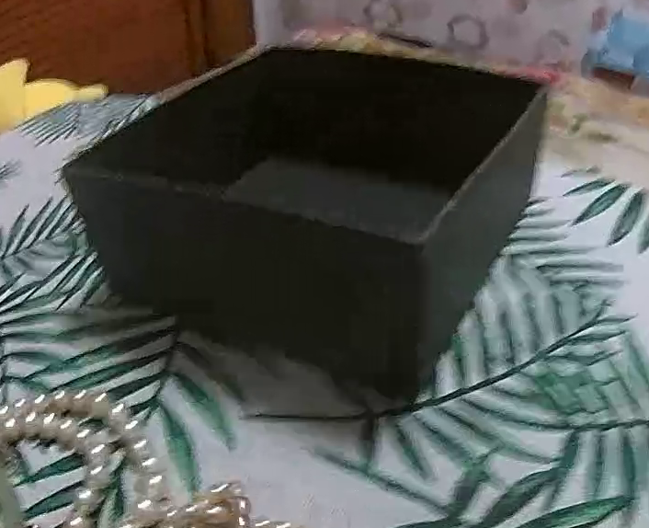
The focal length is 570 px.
* **more distant of point (618, 39) / point (311, 21):** Point (311, 21)
* **farther object (point (11, 157) | point (520, 144)):** Point (11, 157)
* **farther from camera (point (611, 366) vs point (173, 120)):** Point (173, 120)
* **distance from point (618, 39) to point (520, 144):** 1869 mm
* **estimated 3D distance, point (611, 366) to point (173, 120):** 183 mm
* **depth at point (270, 510):** 133 mm
* **dist point (11, 157) to point (311, 21):** 2097 mm
